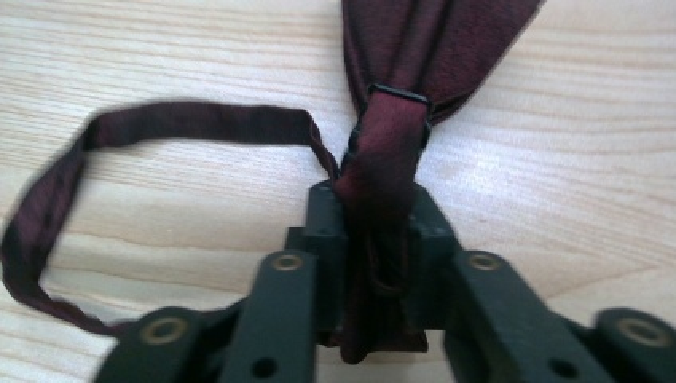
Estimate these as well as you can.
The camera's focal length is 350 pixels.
Where in the image do you see a strap, and how far from the camera (in m)?
=> x=192, y=122, 0.120 m
